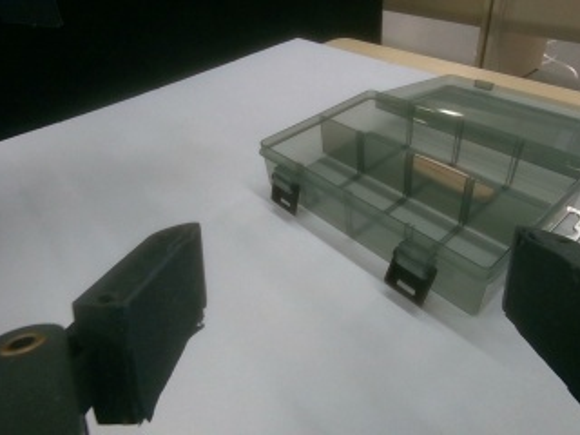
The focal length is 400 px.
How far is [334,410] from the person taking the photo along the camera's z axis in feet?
0.613

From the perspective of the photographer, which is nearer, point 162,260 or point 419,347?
point 162,260

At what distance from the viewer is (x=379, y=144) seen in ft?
0.968

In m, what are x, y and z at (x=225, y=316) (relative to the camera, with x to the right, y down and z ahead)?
(-0.038, 0.059, 0.239)

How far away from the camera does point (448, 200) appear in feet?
0.879

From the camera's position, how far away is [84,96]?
77.4 cm

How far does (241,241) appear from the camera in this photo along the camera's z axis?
288mm

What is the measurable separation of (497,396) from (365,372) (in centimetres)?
6.3

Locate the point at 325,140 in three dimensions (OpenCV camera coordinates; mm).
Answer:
(32, -68, 345)

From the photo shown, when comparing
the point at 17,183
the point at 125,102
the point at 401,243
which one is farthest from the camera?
the point at 125,102

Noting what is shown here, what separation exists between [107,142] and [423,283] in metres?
0.371

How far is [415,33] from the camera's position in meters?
2.589

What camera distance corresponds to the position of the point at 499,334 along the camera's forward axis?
0.203 m

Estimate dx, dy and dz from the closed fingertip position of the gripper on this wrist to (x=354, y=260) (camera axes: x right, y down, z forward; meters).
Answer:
(0.026, 0.022, 0.148)

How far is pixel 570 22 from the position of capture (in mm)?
1258

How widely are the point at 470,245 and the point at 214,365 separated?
17.4 cm

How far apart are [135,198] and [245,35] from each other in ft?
2.487

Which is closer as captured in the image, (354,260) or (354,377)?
(354,377)

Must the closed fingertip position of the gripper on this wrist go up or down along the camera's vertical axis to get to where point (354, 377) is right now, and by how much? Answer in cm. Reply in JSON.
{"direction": "down", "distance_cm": 7.5}

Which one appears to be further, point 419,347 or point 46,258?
point 46,258

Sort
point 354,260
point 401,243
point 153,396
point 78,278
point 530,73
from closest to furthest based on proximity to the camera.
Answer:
point 153,396 → point 401,243 → point 354,260 → point 78,278 → point 530,73

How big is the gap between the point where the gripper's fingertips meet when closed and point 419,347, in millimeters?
124

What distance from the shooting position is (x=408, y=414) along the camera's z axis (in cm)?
18.0

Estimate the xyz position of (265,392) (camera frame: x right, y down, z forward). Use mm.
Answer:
(-12, 88, 199)

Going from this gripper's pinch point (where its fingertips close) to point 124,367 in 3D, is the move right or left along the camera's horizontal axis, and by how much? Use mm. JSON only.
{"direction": "left", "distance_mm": 43}

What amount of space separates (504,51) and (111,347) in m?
2.005

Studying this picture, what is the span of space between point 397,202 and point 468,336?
119mm
